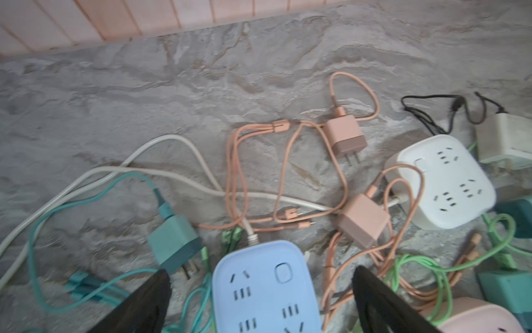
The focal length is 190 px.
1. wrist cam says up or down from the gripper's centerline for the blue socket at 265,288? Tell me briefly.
Should be down.
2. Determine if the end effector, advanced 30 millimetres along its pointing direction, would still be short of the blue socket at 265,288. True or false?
True.
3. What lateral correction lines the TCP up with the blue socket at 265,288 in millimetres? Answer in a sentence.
I'd say 5 millimetres to the right.
